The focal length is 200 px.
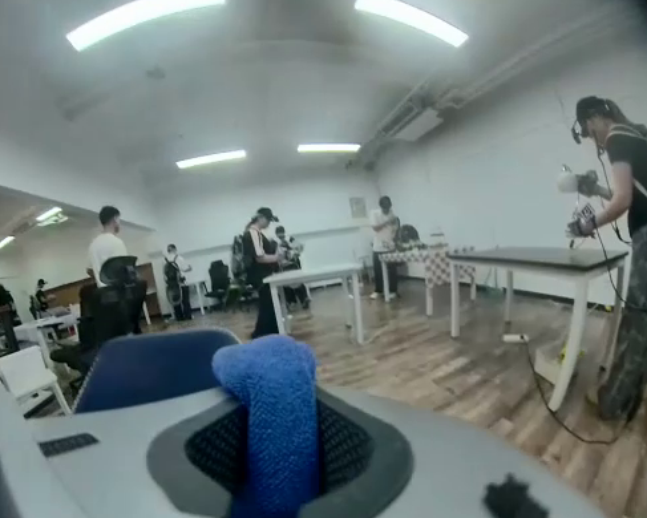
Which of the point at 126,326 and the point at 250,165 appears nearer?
the point at 126,326

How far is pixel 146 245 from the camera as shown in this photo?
3.728 metres

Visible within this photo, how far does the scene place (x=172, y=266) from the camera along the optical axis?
10.589ft

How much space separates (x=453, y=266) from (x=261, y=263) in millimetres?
1840

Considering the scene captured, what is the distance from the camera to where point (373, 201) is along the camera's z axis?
563.8cm

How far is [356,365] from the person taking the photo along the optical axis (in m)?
1.528

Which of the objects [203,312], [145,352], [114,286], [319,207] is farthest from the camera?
[319,207]

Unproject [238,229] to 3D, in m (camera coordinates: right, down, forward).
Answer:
(-2.015, -0.755, 4.519)

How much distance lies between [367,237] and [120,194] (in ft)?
18.820

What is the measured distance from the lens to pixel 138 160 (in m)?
2.794

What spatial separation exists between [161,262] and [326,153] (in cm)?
481.7

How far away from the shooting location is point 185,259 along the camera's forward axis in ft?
13.614

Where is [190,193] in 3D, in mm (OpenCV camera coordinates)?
(-3117, -1678, 4097)

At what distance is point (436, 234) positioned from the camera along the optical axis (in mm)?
3058

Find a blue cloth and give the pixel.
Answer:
(269, 399)

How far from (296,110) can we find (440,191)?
3.027 meters

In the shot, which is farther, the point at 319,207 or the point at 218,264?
the point at 319,207

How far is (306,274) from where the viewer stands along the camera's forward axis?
189.4 centimetres
